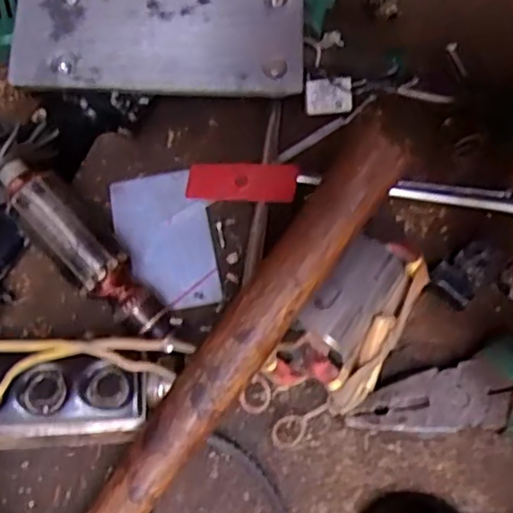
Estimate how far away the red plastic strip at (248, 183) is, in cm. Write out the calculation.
Edge pixels: (187, 180), (296, 184)
Physical span ≈ 5.9 cm
Span in the image = √((296 − 187)² + (184 − 180)²) = 109 px
Focal length ≈ 630 px
Distance from the camera = focal length × physical span / span in the image = 630 × 5.9 / 109 = 34.1 cm
